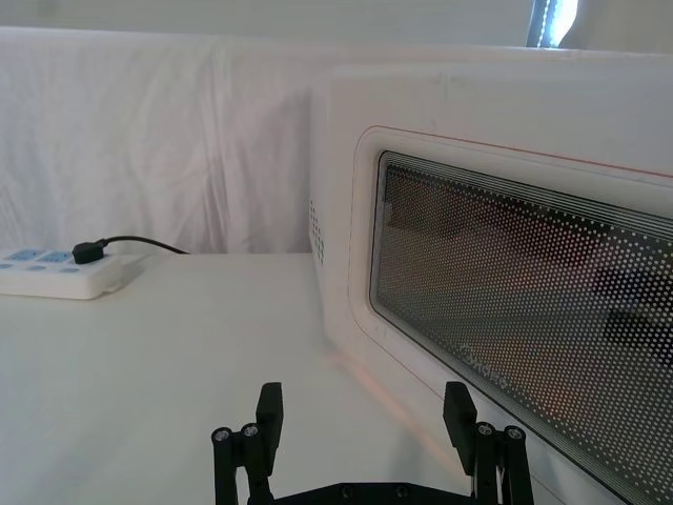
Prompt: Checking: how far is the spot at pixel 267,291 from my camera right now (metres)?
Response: I'd say 0.503 m.

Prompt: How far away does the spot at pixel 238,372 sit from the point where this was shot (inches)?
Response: Approximately 14.1 in.

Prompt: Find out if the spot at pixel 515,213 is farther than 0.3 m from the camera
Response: No.

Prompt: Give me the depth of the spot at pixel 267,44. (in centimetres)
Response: 59.2 cm.

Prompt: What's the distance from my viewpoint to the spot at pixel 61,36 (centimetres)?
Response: Roughly 56.5 cm from the viewpoint.

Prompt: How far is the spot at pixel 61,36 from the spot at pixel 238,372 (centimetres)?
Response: Around 53.7 cm.

